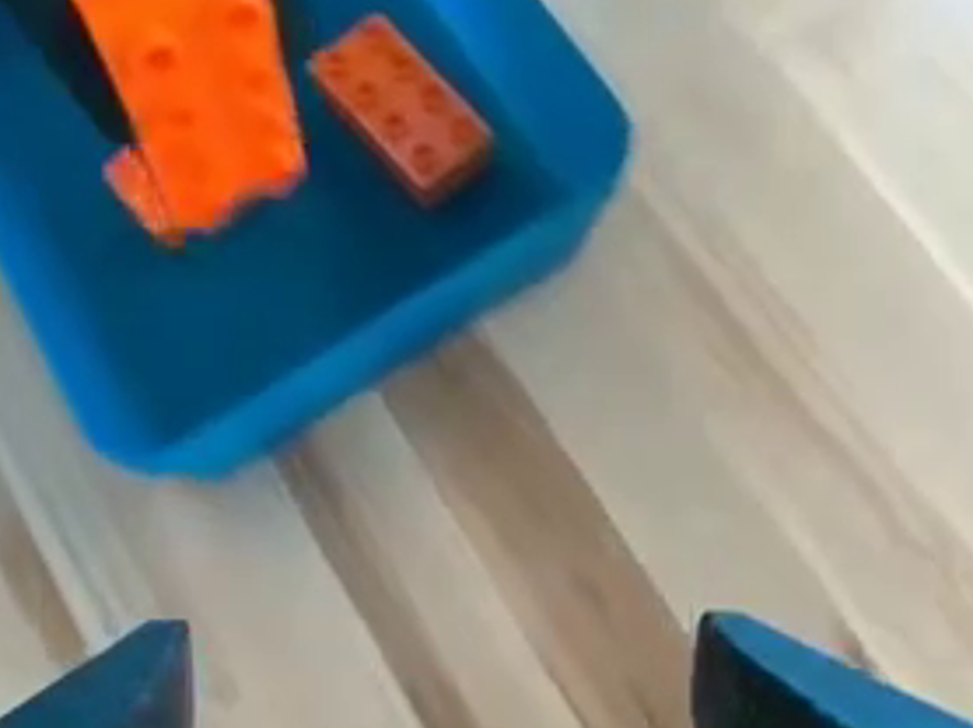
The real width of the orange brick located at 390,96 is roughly 33 millimeters.
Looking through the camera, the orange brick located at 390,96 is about 393 millimeters away.
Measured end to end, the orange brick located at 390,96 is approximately 68 millimeters.
